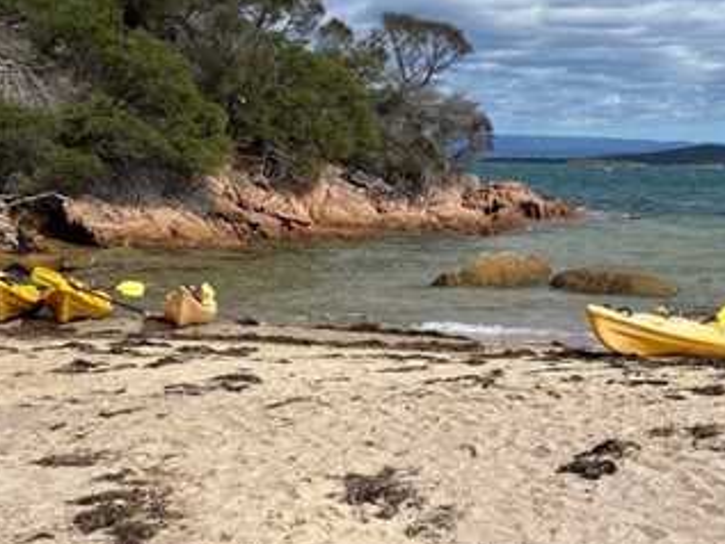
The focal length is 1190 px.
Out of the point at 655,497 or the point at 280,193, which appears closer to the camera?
the point at 655,497

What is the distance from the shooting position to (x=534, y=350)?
53.5 ft

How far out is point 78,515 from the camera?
7811 mm

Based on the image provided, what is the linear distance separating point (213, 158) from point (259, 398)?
2590 centimetres

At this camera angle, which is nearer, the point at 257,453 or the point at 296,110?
the point at 257,453

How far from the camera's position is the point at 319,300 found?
23.1 metres

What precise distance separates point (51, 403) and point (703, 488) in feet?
21.2

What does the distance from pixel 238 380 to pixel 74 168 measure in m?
21.8

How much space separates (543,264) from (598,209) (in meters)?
35.7

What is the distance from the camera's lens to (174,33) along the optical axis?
144ft

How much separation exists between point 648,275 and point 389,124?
26.6 m

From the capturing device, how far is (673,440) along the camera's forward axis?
30.7 feet

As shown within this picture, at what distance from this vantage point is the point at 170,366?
13991 millimetres

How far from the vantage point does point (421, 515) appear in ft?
25.1

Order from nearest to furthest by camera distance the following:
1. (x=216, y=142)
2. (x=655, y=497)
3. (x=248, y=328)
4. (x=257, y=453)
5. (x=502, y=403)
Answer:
(x=655, y=497), (x=257, y=453), (x=502, y=403), (x=248, y=328), (x=216, y=142)

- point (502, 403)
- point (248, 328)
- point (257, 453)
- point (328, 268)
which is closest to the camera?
point (257, 453)

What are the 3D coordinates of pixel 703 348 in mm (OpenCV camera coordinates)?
(4293, 964, 14773)

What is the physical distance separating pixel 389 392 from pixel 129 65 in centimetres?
2729

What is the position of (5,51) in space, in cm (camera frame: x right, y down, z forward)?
(-1095, -681, 3708)

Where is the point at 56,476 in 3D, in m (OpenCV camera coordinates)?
(-2.22, 1.49, 8.80)

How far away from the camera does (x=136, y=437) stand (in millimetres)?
9972

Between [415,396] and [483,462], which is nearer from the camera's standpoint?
[483,462]

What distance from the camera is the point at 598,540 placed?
7.00 meters
